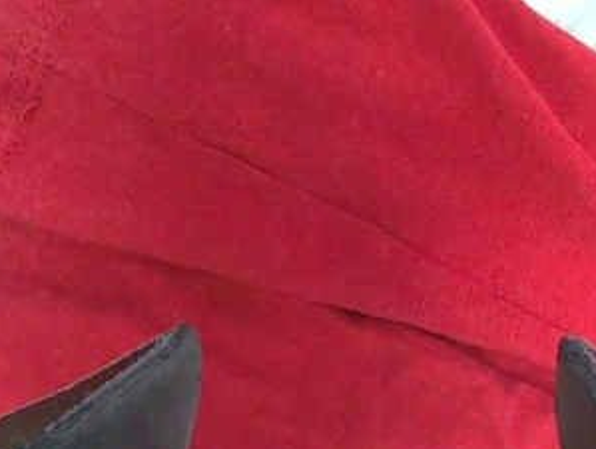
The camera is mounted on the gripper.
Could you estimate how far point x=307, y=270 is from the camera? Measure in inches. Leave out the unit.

9.2

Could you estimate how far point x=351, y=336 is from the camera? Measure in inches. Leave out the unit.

9.7

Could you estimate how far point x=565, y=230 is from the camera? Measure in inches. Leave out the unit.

9.9

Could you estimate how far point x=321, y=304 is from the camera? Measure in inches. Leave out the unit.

9.4

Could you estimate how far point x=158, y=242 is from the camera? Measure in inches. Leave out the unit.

8.8

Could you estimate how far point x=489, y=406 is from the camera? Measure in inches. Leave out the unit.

10.4

